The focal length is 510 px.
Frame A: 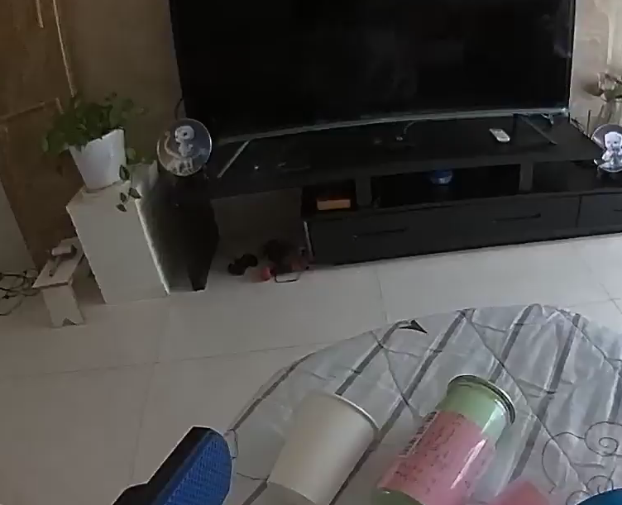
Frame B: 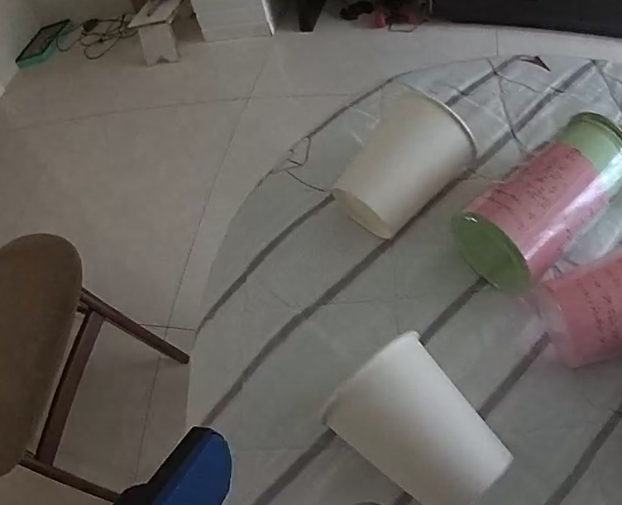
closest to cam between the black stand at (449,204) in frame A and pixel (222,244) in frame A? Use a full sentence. The black stand at (449,204) in frame A is closer to the camera.
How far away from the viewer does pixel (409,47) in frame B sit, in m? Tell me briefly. Roughly 1.58 m.
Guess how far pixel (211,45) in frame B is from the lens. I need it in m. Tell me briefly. Depth: 1.84 m.
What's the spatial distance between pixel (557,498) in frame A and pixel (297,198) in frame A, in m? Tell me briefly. Estimated: 1.86 m.
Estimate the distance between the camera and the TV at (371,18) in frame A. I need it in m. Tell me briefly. It's roughly 1.59 m from the lens.
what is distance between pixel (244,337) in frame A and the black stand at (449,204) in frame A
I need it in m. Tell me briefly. Around 0.84 m.
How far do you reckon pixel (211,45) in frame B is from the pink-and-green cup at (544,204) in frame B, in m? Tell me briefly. I get 1.82 m.
